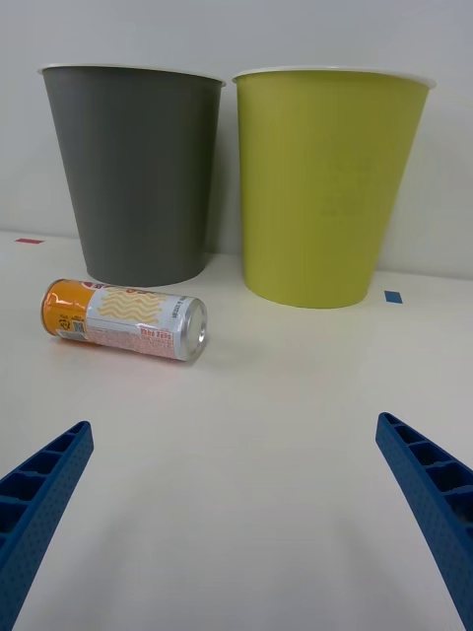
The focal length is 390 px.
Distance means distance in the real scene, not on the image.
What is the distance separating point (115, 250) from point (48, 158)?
275 mm

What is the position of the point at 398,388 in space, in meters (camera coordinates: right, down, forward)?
(0.130, 0.058, 0.307)

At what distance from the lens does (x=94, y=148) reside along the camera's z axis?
395 mm

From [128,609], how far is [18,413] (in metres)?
0.155

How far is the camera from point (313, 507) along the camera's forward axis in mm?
205

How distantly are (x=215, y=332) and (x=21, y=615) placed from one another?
25.5cm

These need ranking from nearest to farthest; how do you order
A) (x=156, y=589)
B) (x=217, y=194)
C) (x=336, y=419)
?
(x=156, y=589), (x=336, y=419), (x=217, y=194)

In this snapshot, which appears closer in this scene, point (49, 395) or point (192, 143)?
point (49, 395)

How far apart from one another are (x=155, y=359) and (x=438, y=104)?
17.95 inches

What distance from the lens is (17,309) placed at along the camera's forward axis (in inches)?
15.89

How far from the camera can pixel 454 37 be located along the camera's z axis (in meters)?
0.437

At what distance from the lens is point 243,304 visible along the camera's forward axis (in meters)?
0.442

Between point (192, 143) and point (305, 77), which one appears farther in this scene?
point (192, 143)

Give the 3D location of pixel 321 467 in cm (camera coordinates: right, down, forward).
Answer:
(5.2, 9.1, 23.0)

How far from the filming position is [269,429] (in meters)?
0.258

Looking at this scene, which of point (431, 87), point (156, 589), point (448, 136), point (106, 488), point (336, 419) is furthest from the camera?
point (448, 136)

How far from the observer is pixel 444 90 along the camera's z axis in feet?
1.514

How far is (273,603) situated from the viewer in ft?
0.532

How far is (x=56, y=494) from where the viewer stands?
0.381 ft

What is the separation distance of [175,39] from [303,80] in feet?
0.839

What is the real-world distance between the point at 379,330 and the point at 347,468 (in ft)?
0.660

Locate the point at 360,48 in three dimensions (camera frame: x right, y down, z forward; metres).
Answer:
(0.149, -0.319, 0.456)

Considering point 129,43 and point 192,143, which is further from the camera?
point 129,43
